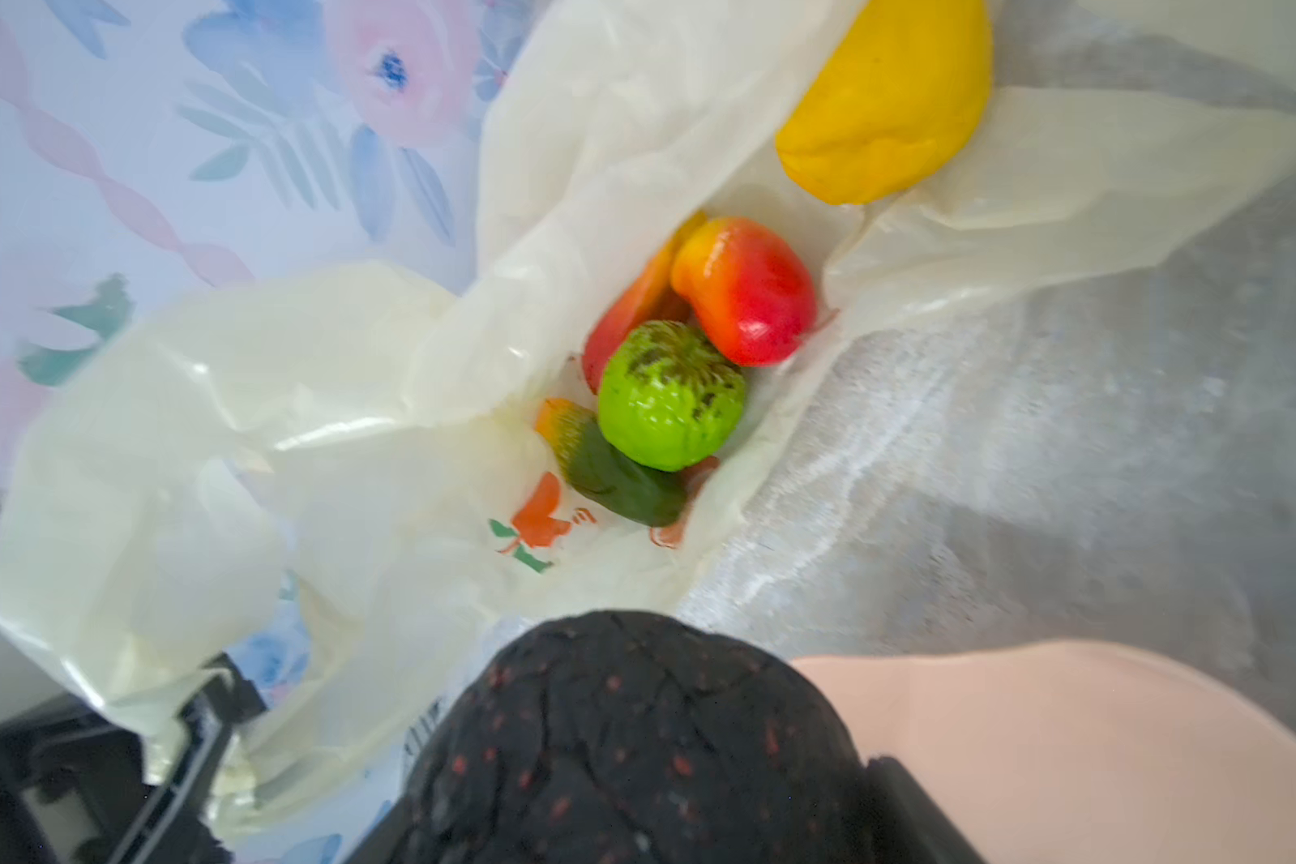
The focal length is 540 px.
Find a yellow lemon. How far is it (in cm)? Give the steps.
Pixel: (883, 101)
Edge pixels: (835, 51), (968, 142)
Span in pixels = sqrt((968 - 835)^2 + (142 - 51)^2) = 161 px
Actual span: about 5.3 cm
Distance = focal length * actual span / span in pixels = 540 * 5.3 / 161 = 17.8 cm
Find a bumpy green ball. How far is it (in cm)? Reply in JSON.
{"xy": [669, 405], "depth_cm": 24.7}
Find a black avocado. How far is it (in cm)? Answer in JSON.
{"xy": [640, 784], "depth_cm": 6.2}
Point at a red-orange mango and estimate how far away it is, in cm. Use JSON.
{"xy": [753, 288], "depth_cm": 23.0}
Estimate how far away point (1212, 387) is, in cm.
15.8
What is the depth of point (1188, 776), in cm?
13.4
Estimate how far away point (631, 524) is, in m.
0.31
